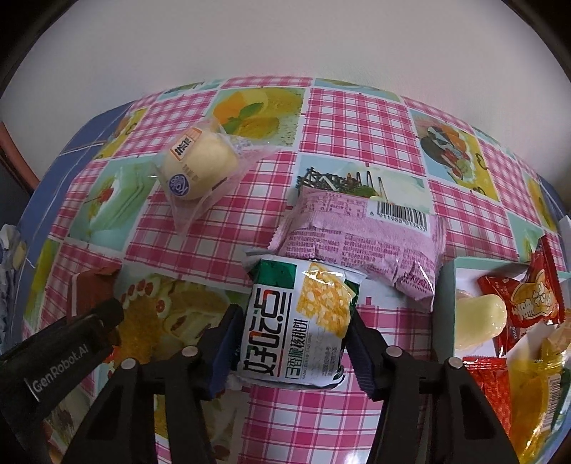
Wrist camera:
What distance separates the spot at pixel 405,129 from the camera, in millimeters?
193
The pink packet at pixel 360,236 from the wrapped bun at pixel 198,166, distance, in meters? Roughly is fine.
0.10
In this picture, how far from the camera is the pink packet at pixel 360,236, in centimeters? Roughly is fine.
10
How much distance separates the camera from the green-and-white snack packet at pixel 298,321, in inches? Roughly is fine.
4
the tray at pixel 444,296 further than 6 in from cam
No
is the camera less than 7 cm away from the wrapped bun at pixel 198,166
No
